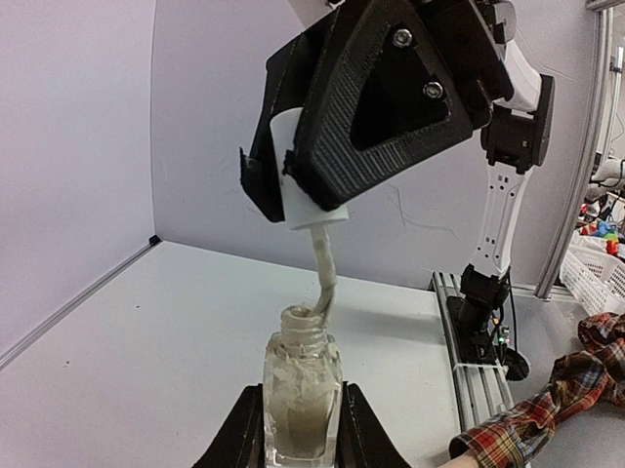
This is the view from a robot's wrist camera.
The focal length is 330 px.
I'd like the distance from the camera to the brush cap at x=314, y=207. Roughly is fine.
3 inches

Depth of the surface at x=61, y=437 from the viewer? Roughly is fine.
12 inches

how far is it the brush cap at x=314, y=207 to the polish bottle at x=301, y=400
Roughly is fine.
2 inches

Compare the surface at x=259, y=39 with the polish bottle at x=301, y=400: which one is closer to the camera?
the polish bottle at x=301, y=400

